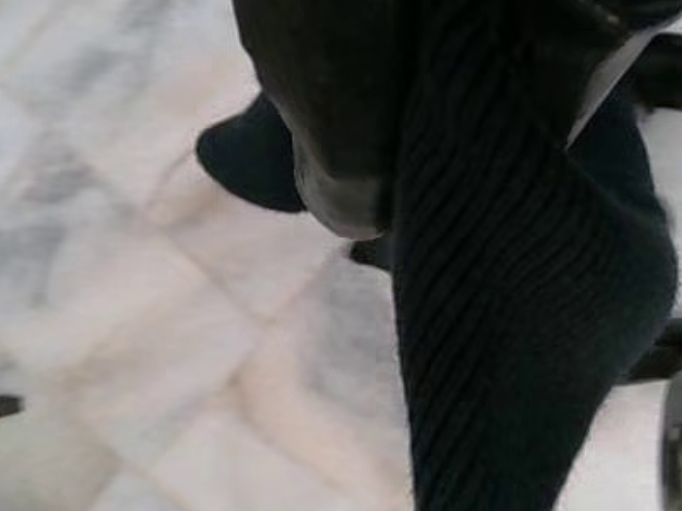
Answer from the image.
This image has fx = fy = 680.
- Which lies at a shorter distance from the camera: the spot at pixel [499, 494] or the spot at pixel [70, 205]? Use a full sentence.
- Between the spot at pixel [499, 494] and the spot at pixel [70, 205], the one more in the foreground is the spot at pixel [499, 494].
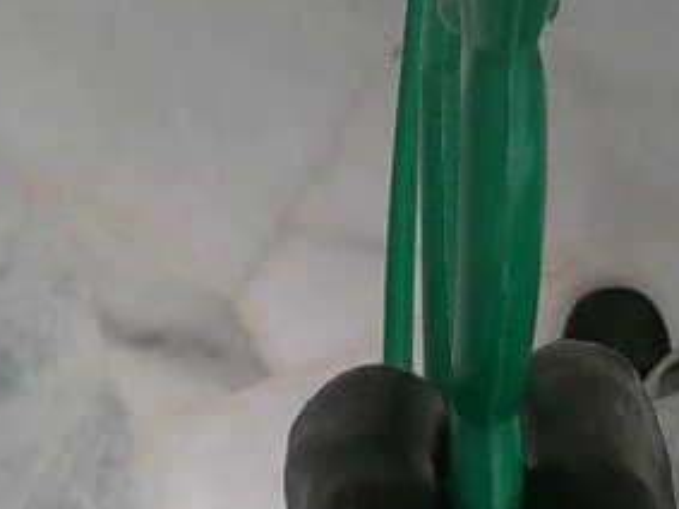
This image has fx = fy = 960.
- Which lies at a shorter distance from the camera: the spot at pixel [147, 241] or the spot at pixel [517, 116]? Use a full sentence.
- Between the spot at pixel [147, 241] and the spot at pixel [517, 116], the one more in the foreground is the spot at pixel [517, 116].
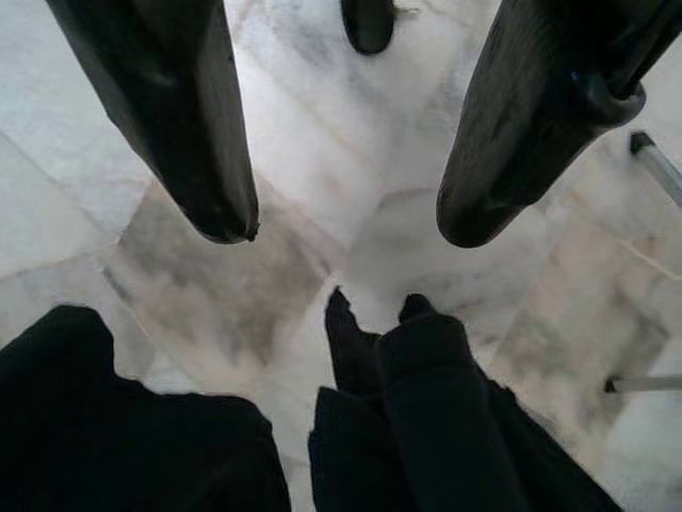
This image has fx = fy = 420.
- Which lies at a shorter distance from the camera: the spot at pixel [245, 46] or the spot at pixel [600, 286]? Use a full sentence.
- Between the spot at pixel [245, 46] and the spot at pixel [600, 286], the one more in the foreground is the spot at pixel [245, 46].
